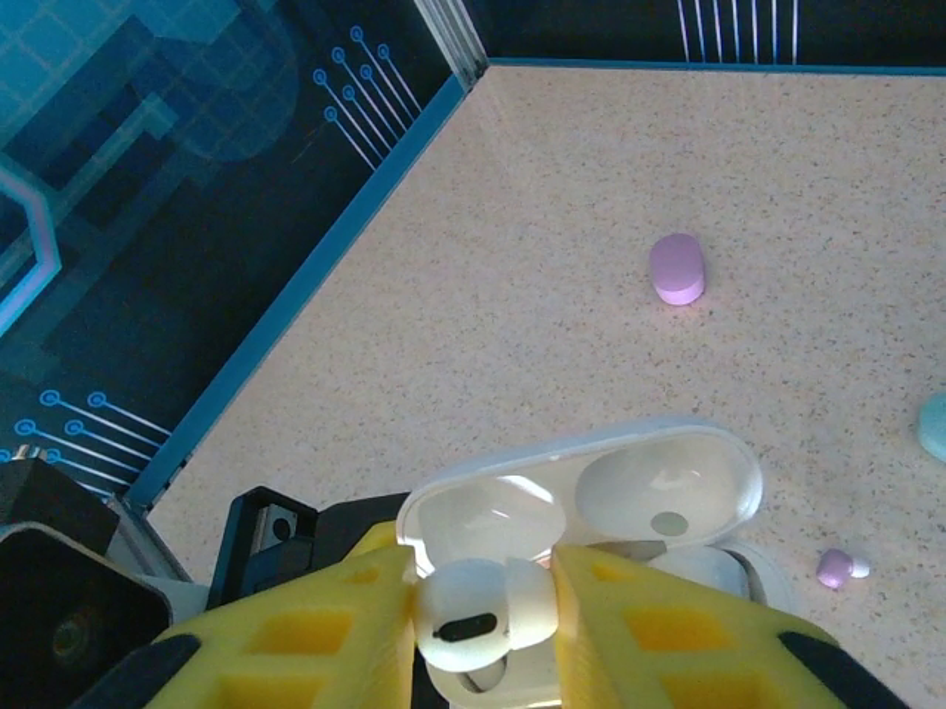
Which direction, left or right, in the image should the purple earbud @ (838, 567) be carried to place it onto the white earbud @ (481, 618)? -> Left.
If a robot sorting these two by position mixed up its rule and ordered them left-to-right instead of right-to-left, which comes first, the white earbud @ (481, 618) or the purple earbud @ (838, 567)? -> The white earbud.
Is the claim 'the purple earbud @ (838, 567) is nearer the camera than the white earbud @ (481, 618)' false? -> Yes.
